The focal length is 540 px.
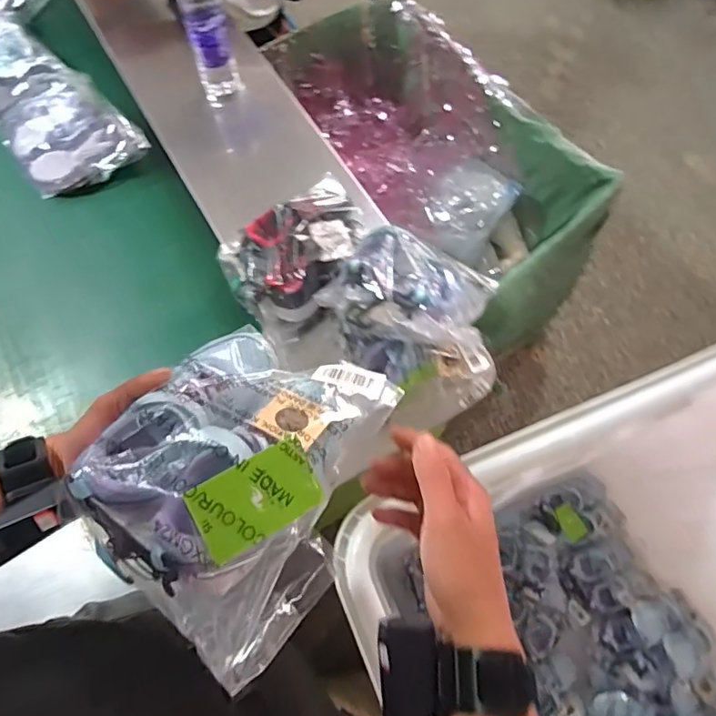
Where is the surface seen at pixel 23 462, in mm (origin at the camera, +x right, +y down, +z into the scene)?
(-262, 82, 414)

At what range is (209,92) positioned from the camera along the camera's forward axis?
96.6 cm

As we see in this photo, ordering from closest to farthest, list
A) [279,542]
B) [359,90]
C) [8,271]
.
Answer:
[279,542]
[8,271]
[359,90]

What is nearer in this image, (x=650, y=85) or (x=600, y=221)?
(x=600, y=221)

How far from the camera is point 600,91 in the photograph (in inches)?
79.75

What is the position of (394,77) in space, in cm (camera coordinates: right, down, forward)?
(8.9, -68.4, 129.3)

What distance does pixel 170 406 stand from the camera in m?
0.364

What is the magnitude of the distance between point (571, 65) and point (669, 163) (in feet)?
1.884

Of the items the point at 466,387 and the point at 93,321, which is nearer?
the point at 466,387

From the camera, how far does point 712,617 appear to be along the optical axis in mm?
1155

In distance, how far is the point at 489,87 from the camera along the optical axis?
1097 millimetres

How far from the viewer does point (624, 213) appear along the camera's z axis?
1749 millimetres

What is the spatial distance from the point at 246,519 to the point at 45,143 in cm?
82.9

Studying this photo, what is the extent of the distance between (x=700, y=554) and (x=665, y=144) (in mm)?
1433

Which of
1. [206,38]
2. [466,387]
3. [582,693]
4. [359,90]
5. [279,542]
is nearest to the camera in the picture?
[279,542]

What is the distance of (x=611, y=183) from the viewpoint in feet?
3.258

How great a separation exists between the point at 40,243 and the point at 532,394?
4.068 ft

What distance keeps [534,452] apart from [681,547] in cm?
63.8

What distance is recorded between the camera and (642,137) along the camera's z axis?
1905mm

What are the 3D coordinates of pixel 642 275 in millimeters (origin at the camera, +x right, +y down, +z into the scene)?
(882, -258, 1686)

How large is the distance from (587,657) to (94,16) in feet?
5.684

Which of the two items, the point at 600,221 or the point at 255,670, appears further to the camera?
the point at 600,221

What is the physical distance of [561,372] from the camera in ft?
4.916
